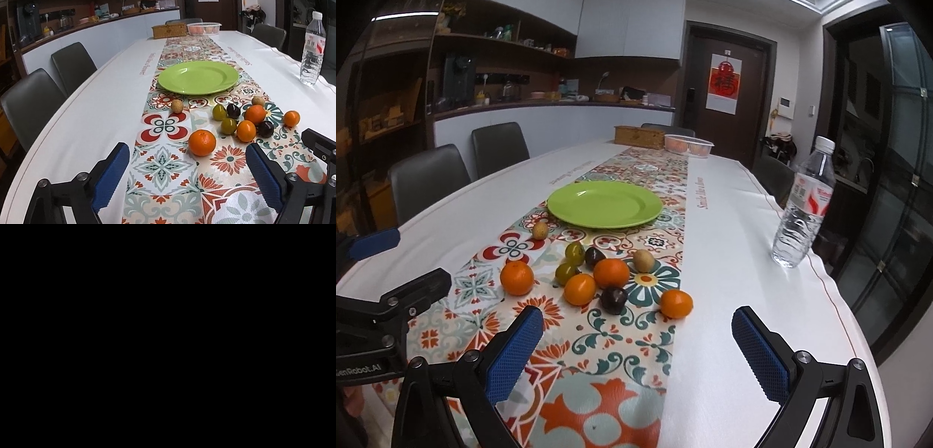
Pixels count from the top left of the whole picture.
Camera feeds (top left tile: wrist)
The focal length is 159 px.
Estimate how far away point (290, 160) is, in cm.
19.2
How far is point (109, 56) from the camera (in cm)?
163.5
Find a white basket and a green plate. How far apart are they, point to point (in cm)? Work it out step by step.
White basket: pixel (204, 28), depth ≈ 106.4 cm
Green plate: pixel (198, 78), depth ≈ 44.0 cm
Offset across the image ≈ 47.1 cm
Depth offset = 106.4 − 44.0 = 62.4 cm
Distance = √(offset across the image² + depth offset²) = √(47.1² + 62.4²) = 78.2 cm
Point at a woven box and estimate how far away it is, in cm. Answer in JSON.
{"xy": [169, 30], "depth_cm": 108.6}
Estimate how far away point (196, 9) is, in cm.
221.8
